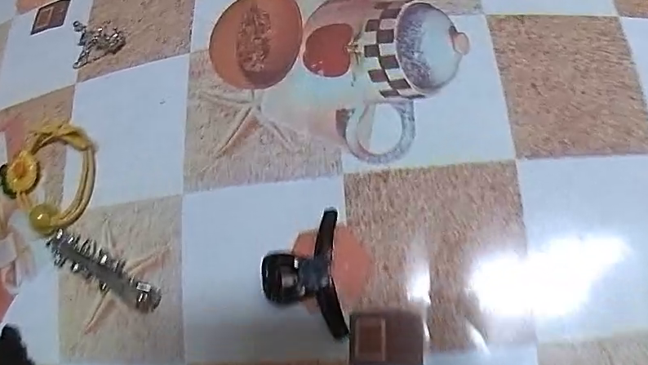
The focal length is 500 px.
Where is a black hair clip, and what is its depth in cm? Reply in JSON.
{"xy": [289, 278], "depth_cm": 17.6}
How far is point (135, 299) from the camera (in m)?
0.186
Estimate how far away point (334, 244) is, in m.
0.179
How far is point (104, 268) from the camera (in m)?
0.190
